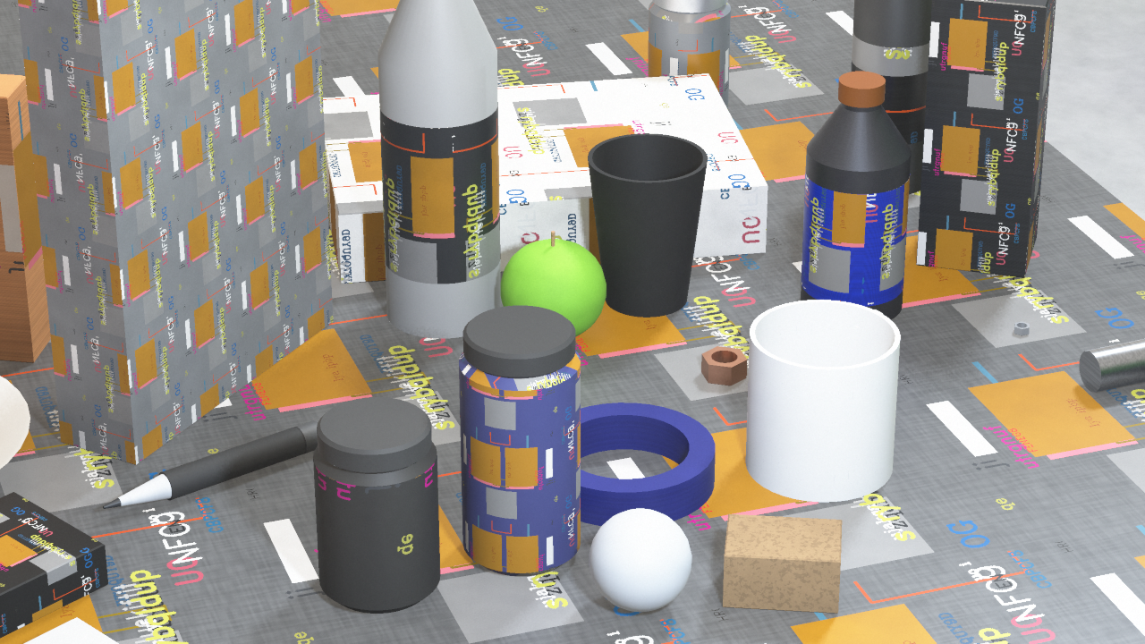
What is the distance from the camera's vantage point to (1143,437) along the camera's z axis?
68.66 inches

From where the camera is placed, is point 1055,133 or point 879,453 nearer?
point 879,453

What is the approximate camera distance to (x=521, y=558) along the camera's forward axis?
5.227 feet

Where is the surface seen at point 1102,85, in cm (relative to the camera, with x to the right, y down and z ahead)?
(79.6, -35.5, 427.2)

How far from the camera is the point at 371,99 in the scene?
2.082 meters

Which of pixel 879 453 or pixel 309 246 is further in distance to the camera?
pixel 309 246

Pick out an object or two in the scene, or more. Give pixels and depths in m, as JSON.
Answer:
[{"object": "mug", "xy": [822, 408], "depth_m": 1.648}, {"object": "marker", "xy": [224, 466], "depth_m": 1.689}]

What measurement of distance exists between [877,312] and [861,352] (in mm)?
31

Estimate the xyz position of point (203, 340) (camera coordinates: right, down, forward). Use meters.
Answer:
(-0.227, 0.011, 1.750)

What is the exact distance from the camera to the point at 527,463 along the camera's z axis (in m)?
1.565

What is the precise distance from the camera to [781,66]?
2.274 meters

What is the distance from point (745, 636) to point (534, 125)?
1.940 feet

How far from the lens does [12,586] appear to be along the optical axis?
154.7cm

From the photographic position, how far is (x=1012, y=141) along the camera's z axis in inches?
74.63

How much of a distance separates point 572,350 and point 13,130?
1.390ft

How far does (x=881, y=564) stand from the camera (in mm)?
1616

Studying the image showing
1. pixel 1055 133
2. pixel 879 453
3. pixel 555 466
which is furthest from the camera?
pixel 1055 133

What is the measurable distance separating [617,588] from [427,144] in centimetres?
37.8
